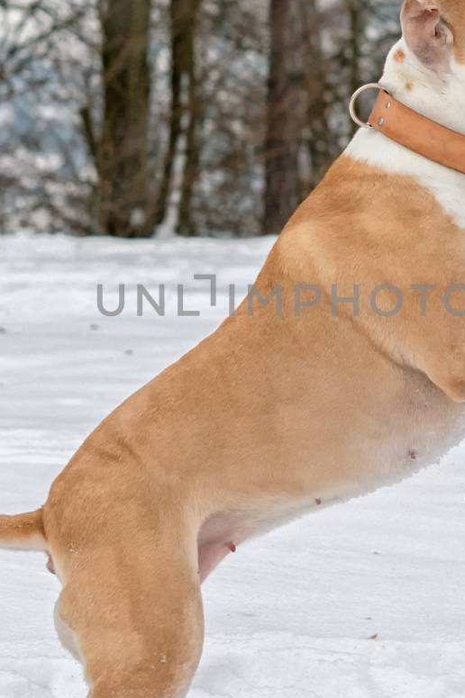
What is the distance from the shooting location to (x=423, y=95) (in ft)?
11.3

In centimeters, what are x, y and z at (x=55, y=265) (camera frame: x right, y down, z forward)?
(-129, -62, 1105)

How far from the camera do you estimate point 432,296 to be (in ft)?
10.4

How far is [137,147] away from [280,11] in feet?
7.26

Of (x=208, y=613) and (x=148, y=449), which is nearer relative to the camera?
(x=148, y=449)

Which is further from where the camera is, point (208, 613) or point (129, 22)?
point (129, 22)

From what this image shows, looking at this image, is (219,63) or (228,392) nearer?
(228,392)

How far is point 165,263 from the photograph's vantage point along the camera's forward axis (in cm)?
1125

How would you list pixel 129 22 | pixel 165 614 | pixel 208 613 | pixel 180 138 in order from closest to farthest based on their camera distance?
pixel 165 614 < pixel 208 613 < pixel 129 22 < pixel 180 138

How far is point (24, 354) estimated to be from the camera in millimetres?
7966

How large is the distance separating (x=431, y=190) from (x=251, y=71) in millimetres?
17770

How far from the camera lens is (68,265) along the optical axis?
1107 cm

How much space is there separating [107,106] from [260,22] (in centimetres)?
493

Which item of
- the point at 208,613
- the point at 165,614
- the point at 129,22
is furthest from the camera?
the point at 129,22

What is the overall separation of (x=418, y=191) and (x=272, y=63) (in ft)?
43.4

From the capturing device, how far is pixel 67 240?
505 inches

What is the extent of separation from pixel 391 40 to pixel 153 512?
17.7m

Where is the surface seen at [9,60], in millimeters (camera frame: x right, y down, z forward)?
(-2640, -3418, 17840)

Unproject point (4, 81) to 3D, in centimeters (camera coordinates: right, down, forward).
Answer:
(-240, -282, 1587)

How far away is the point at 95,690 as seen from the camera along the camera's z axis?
295 centimetres

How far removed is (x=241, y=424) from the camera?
3.11 m

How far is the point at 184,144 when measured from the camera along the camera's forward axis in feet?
60.5

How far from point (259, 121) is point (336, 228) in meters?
14.2
